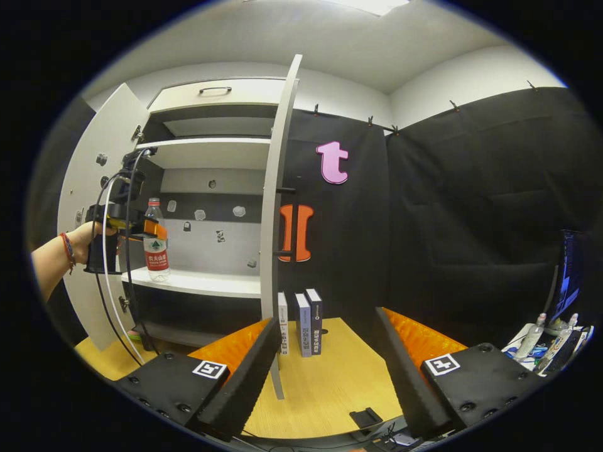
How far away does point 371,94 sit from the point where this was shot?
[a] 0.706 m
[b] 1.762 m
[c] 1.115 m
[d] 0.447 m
[b]
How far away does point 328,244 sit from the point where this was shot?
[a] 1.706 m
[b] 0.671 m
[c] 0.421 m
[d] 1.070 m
[d]
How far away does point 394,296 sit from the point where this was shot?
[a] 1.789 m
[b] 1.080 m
[b]
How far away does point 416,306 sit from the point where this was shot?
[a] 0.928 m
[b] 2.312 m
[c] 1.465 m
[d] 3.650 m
[a]
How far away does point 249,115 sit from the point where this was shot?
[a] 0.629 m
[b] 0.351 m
[a]
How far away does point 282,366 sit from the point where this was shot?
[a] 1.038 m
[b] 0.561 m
[b]
